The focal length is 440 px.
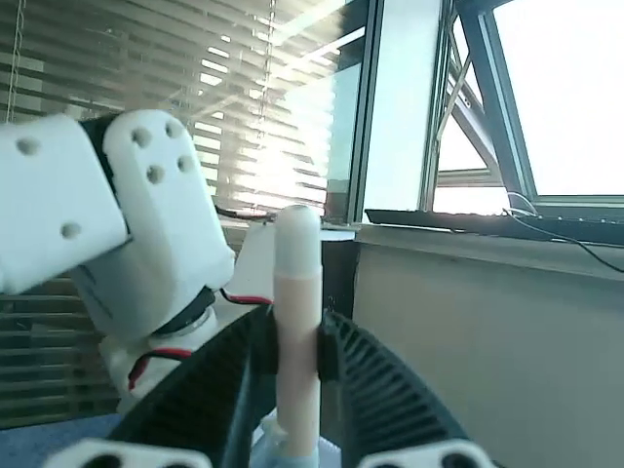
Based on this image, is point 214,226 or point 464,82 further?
point 464,82

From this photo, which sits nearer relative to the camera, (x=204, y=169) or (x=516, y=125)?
(x=204, y=169)

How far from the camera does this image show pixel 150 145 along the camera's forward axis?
12.7cm

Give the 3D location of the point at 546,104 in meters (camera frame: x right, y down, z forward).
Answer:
(0.420, -0.244, 0.831)

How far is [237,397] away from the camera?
9.0cm

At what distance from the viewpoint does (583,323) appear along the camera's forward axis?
43.2 centimetres

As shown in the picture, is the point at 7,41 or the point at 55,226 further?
the point at 7,41

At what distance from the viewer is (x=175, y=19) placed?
59.7 centimetres

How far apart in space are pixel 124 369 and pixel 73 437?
0.414 m

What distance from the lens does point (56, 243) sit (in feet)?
0.354

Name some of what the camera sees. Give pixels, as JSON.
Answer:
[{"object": "window", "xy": [545, 98]}]

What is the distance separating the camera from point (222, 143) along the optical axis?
641 millimetres

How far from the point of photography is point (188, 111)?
61.2 centimetres

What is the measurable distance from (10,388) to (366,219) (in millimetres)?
526

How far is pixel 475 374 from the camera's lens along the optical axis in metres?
0.538

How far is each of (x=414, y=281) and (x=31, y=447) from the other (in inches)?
18.95

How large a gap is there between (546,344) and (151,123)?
18.28 inches

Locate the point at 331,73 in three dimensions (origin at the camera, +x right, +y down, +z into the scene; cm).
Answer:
(1.3, -27.0, 74.0)
